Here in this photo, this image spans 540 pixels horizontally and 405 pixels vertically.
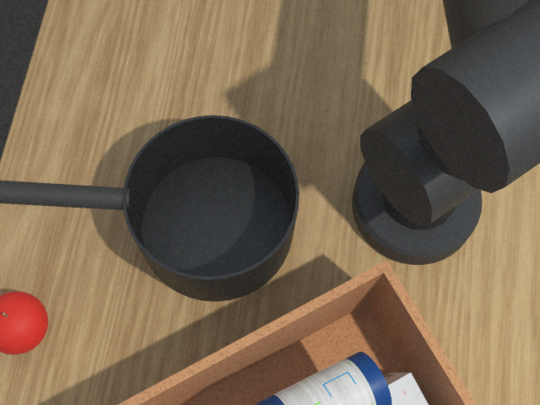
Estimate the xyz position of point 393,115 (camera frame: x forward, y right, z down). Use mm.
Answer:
(704, 108, -77)

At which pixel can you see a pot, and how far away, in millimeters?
(197, 205), 866 millimeters

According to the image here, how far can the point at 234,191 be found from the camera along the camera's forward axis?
0.871 metres

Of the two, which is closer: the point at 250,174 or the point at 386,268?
the point at 386,268

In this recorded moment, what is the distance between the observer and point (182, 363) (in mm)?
809

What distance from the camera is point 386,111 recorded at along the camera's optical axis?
2.991ft

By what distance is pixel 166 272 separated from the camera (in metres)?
0.762

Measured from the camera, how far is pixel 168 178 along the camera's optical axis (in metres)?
0.877

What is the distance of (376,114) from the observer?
2.987 ft

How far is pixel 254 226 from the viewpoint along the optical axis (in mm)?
857

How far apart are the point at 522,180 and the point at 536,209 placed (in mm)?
35

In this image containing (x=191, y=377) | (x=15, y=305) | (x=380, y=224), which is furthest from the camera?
(x=380, y=224)

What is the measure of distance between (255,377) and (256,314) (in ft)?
0.213

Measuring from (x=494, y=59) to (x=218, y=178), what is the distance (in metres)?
0.410

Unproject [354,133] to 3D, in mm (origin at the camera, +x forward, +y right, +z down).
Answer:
(902, 95, -77)

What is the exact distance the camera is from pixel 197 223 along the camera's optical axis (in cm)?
85.8

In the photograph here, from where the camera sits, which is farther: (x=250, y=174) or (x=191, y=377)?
(x=250, y=174)

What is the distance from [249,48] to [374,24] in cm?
15.2
